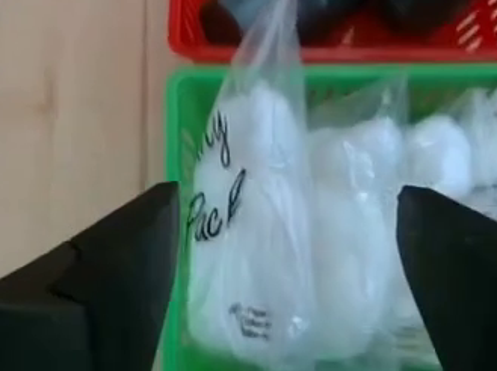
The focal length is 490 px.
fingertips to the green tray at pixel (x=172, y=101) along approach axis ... 6.8 centimeters.
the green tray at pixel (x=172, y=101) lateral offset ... Left: 3.5 centimeters.
